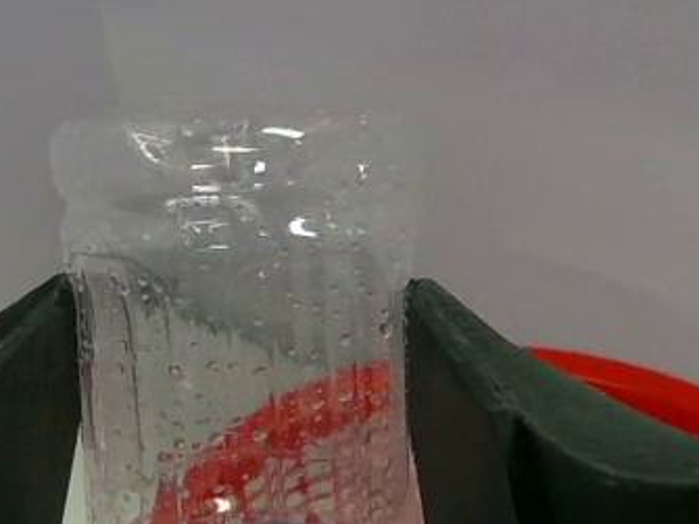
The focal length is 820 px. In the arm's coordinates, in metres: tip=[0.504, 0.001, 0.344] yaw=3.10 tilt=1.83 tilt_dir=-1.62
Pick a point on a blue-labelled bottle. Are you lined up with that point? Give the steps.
Blue-labelled bottle: at (238, 297)
Spot straight below the gripper: (245, 292)
Error right in the picture: about -0.001 m
Error up in the picture: about -0.002 m
Picture right, in the arm's axes = (cos(yaw), sin(yaw)) = (cos(3.10), sin(3.10)) = (-0.999, 0.042)
Picture up, in the arm's axes = (-sin(yaw), cos(yaw)) = (-0.042, -0.999)
Move = error right * picture right + error up * picture up = -0.001 * (-0.999, 0.042) + (-0.002) * (-0.042, -0.999) = (0.001, 0.002) m
New position = tip + move = (0.504, 0.001) + (0.001, 0.002) = (0.505, 0.003) m
Distance to move = sqrt(0.001^2 + 0.002^2) = 0.002 m
Lined up (within 0.02 m)? 0.002 < 0.02, so yes
